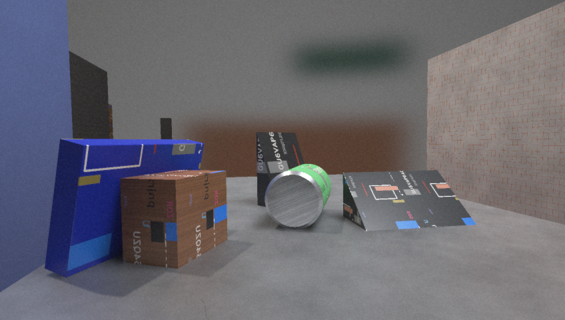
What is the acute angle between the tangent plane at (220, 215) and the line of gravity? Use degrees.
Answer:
approx. 0°
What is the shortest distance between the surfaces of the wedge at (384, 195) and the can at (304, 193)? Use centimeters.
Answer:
approx. 1.8 cm
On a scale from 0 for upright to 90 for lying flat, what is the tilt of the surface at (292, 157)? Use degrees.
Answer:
approx. 21°
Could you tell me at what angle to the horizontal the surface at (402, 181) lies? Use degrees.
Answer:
approx. 37°
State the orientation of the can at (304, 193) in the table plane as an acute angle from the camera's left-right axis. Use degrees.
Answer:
approx. 77°
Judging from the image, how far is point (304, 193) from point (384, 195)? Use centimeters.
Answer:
approx. 11.0 cm
